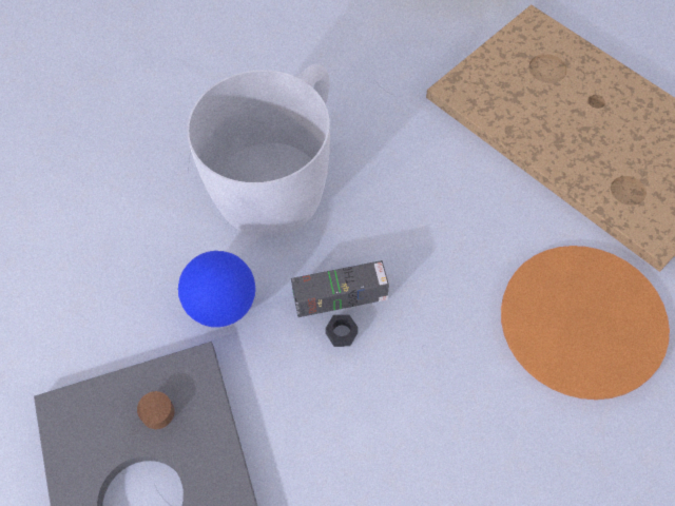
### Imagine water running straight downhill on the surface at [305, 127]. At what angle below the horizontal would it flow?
about 84 degrees

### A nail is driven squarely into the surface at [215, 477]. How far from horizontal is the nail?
about 90 degrees

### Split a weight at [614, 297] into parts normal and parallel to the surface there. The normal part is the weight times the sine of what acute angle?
about 90 degrees

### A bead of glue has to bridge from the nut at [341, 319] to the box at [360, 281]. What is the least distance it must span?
about 6 millimeters

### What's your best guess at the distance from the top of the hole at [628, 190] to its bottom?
about 5 millimeters

